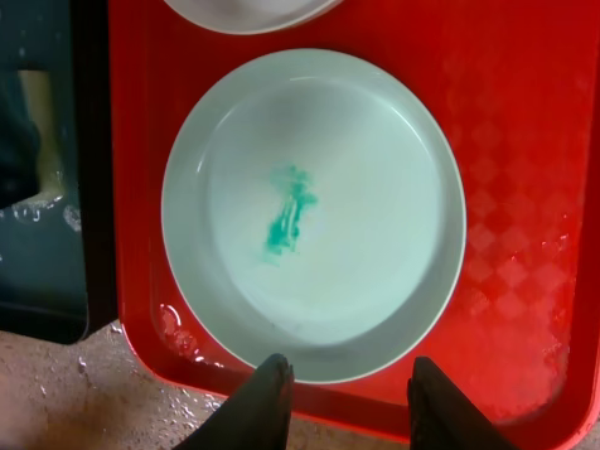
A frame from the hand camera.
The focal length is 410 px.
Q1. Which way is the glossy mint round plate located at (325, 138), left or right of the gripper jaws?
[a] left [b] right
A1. a

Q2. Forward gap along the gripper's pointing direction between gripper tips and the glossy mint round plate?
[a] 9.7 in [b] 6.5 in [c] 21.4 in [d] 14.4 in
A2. b

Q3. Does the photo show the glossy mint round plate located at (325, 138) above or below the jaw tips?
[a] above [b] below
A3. a

